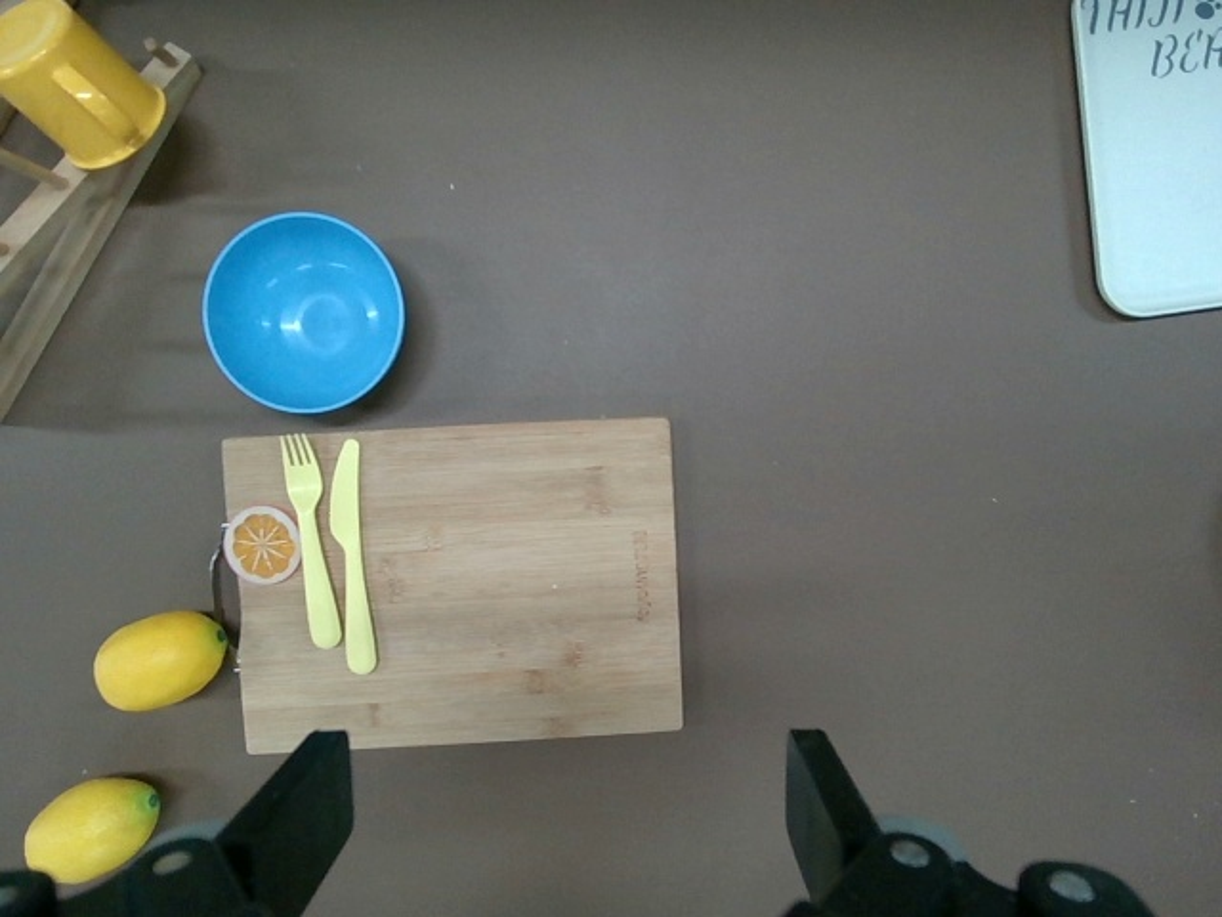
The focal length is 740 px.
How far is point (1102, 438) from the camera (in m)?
0.58
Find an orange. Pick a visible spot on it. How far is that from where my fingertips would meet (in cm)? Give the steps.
Where the fingertips would meet: pixel (570, 746), depth ~ 16.4 cm
Orange: pixel (260, 535), depth ~ 53.7 cm
Ahead = object depth - fingertip depth = 53.7 - 16.4 = 37.3 cm
Right of the fingertips ~ -25.0 cm
Down from the fingertips ~ -1.2 cm
Straight-line distance = sqrt(ahead**2 + right**2 + down**2) = sqrt(37.3**2 + (-25.0)**2 + (-1.2)**2) = 44.9 cm
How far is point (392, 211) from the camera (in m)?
0.55
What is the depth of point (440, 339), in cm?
55.4
